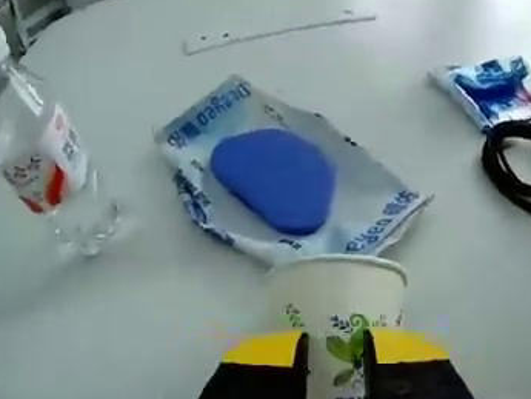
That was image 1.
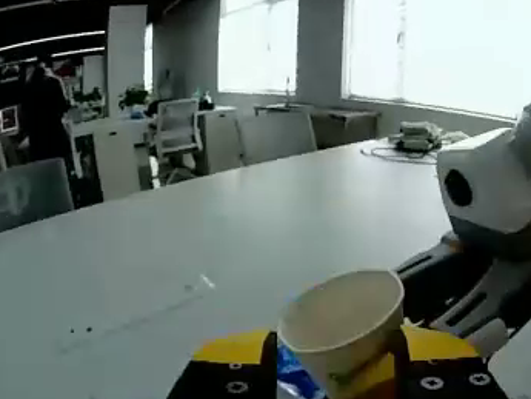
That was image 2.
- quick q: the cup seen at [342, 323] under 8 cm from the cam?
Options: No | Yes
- No
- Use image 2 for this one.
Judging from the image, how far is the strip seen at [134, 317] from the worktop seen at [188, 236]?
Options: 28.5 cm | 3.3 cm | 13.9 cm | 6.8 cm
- 28.5 cm
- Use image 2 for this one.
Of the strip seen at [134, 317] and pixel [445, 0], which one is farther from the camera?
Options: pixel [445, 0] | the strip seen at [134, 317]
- pixel [445, 0]
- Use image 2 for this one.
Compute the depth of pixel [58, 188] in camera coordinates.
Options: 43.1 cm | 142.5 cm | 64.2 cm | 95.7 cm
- 95.7 cm
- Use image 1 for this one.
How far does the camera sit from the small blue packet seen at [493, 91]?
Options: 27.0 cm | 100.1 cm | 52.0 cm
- 27.0 cm
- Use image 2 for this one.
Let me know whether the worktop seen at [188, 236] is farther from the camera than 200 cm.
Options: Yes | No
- No
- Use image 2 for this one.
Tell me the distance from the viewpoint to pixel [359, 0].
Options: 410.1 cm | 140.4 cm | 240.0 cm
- 240.0 cm
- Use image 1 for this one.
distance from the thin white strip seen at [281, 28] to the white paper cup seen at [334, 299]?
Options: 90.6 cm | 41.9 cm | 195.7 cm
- 41.9 cm
